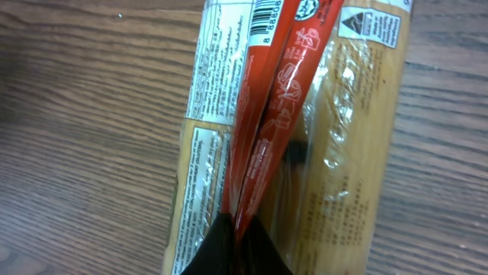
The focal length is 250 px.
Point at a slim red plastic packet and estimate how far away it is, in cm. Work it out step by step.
Pixel: (313, 25)
Endpoints: (265, 110), (295, 122)
Size in pixels = √((295 − 265)² + (122 − 110)²) = 32 px
Actual size ≈ 1.1 cm
Distance = focal length × actual size ÷ size in pixels = 250 × 1.1 ÷ 32 = 8.6 cm
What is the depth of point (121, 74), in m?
0.14
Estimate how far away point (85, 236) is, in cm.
14.7
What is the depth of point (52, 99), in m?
0.15
